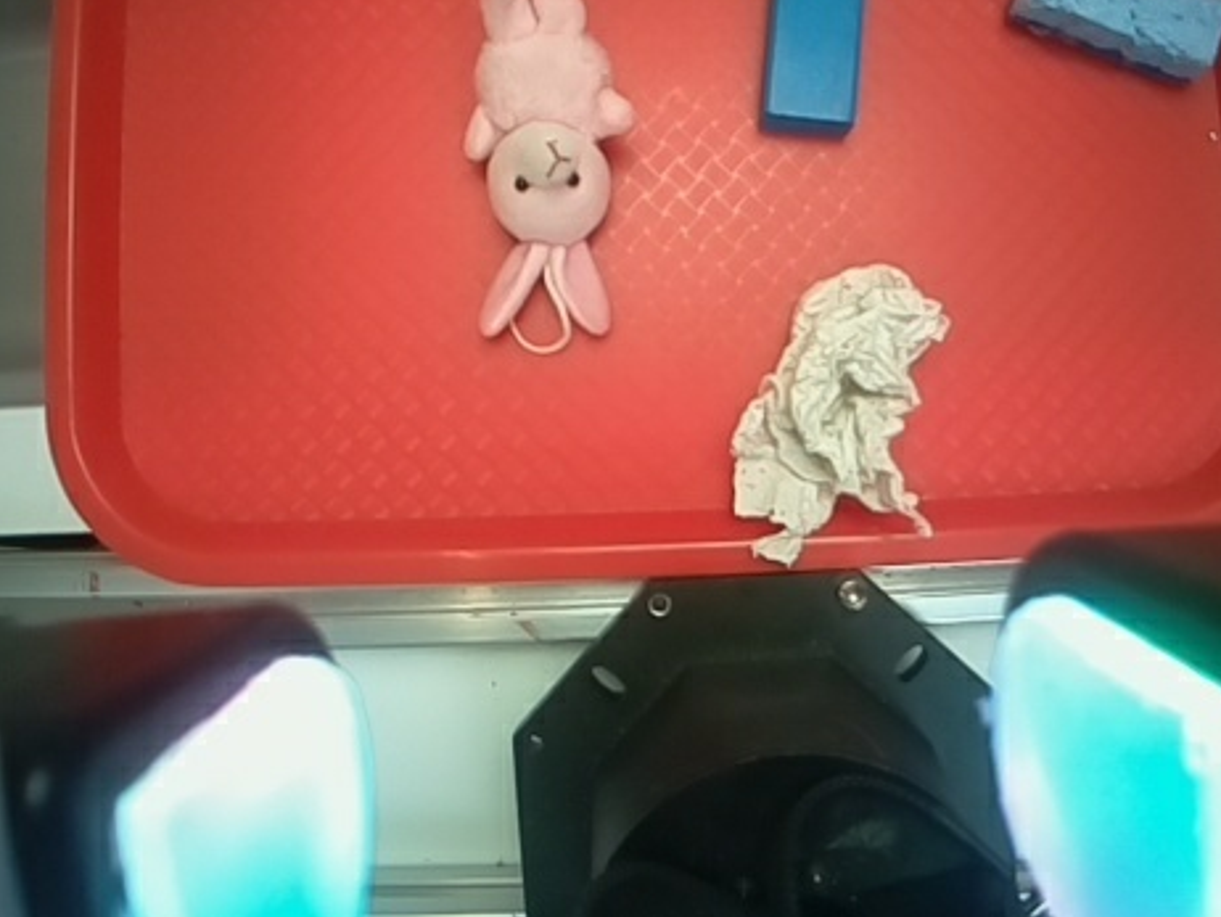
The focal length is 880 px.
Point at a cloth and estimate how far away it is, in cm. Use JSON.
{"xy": [844, 413], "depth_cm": 25.4}
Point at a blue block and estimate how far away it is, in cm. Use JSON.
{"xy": [815, 35], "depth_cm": 27.2}
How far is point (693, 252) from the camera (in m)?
0.282
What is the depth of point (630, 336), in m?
0.280
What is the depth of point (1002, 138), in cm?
28.7
